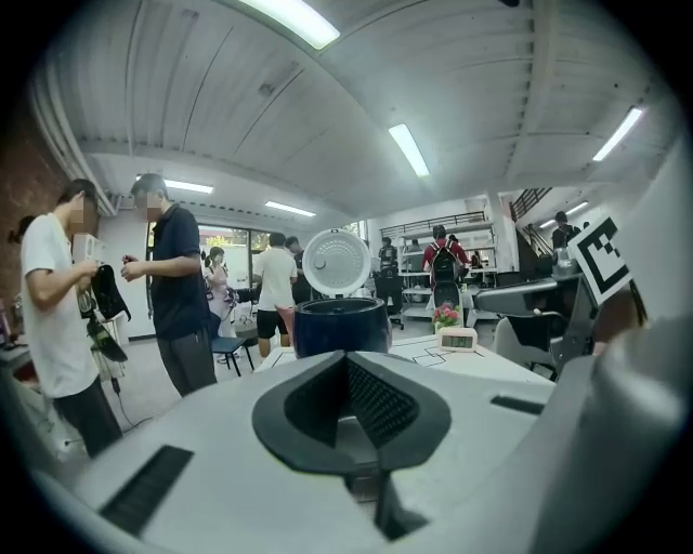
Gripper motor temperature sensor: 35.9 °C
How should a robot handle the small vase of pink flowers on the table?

Grip it gently and keep it upright so the flowers aren't crushed or spilled.

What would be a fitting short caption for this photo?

Gripper facing an open rice cooker in a busy workshop

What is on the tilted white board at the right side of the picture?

A black square fiducial marker

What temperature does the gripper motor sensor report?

35.9 °C

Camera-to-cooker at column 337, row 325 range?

approximately 0.36 meters

